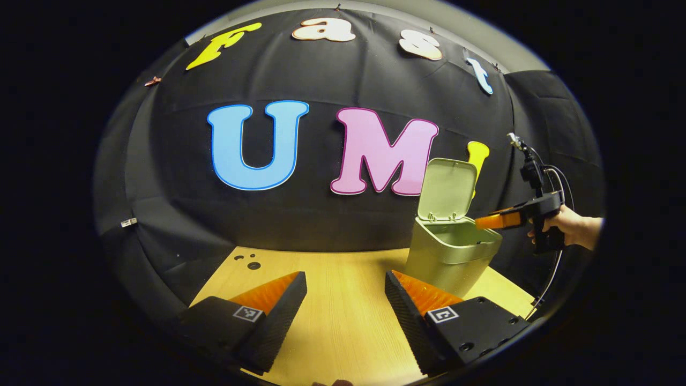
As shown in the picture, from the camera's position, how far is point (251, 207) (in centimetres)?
52.2

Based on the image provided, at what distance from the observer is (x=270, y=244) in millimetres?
617

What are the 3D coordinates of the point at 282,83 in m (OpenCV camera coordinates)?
(-0.182, -0.374, 0.372)

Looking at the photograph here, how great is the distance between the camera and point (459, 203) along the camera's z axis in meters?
0.451

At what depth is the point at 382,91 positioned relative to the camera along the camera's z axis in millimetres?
433

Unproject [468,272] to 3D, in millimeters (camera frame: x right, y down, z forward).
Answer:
(289, 198, 286)

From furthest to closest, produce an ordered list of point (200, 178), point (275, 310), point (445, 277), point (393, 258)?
1. point (393, 258)
2. point (200, 178)
3. point (445, 277)
4. point (275, 310)

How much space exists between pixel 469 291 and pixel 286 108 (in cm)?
88.3

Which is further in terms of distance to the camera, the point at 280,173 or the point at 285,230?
the point at 285,230

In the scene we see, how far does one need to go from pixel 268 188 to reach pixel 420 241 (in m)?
0.467

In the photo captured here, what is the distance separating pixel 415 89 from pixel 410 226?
58.9 cm

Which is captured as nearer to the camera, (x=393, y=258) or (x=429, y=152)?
(x=429, y=152)

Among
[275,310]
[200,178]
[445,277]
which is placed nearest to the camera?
[275,310]

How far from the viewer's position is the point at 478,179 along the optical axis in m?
0.620

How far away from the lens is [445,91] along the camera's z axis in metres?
0.443

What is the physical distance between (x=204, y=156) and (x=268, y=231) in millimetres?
384

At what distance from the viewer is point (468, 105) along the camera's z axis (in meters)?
0.473

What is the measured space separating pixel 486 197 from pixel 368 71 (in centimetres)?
84.0

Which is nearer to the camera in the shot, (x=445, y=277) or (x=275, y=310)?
(x=275, y=310)

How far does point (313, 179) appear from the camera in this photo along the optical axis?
0.514 meters

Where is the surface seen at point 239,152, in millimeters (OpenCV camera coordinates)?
(-311, -150, 422)

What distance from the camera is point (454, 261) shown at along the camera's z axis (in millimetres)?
274

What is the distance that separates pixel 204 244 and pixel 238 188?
1.299ft
